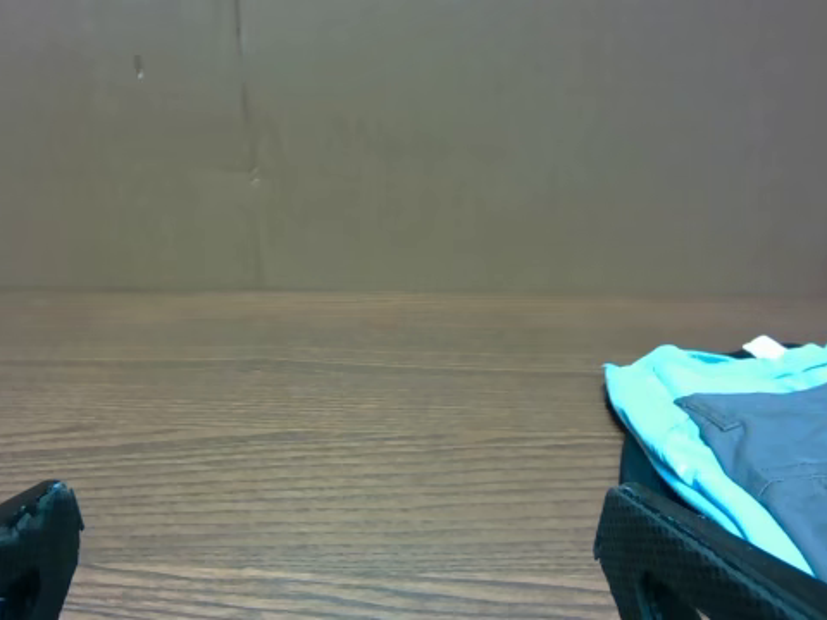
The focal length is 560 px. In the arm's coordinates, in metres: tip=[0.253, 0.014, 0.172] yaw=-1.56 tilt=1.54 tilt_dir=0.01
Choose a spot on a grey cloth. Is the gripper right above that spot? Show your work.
Grey cloth: at (800, 445)
Going straight down, the gripper lands: below the picture
Error right in the picture ≈ 0.282 m
Error up in the picture ≈ 0.202 m
Picture right, in the arm's axes = (cos(yaw), sin(yaw)) = (cos(-1.56), sin(-1.56)) = (0.011, -1.000)
Picture up, in the arm's axes = (-sin(yaw), cos(yaw)) = (1.000, 0.011)
Move = error right × picture right + error up × picture up = 0.282 × (0.011, -1.000) + 0.202 × (1.000, 0.011) = (0.205, -0.280) m
Goal = tip + move = (0.253, 0.014) + (0.205, -0.280) = (0.458, -0.266) m
Length of the move = √(0.205² + (-0.280)²) = 0.347 m
Lined up (within 0.02 m)? 0.347 ≥ 0.02, so no
